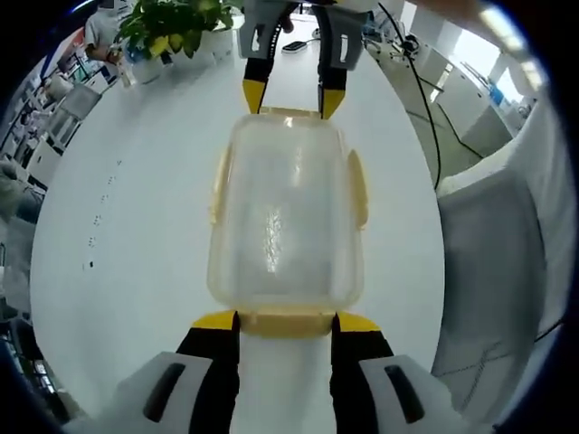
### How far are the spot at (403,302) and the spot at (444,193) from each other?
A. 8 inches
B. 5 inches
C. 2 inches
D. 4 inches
A.

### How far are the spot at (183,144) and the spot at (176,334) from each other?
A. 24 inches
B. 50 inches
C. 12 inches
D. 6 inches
C.

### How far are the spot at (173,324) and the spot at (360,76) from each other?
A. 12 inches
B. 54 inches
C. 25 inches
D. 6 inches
C.

